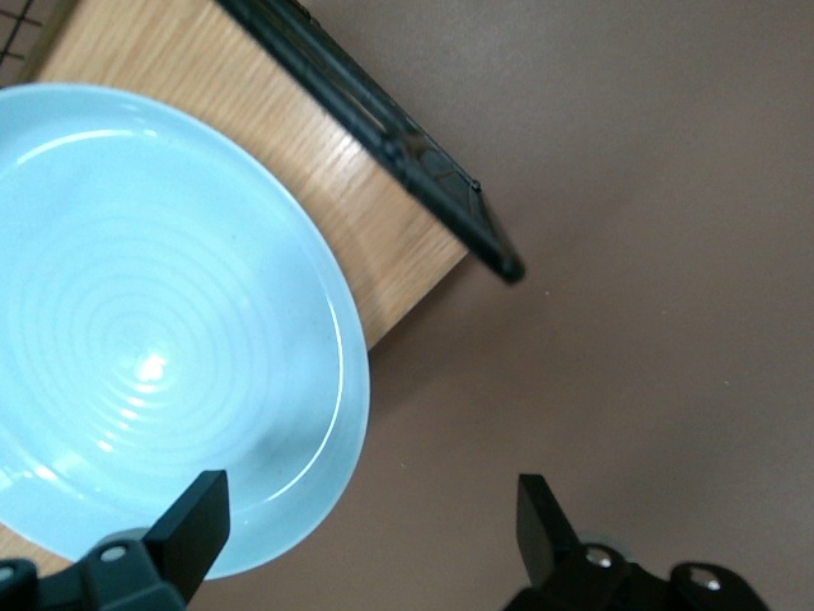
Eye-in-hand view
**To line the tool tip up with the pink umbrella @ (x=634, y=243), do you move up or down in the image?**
No pink umbrella in view.

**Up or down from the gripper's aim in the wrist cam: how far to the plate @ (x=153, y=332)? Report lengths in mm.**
47 mm up.

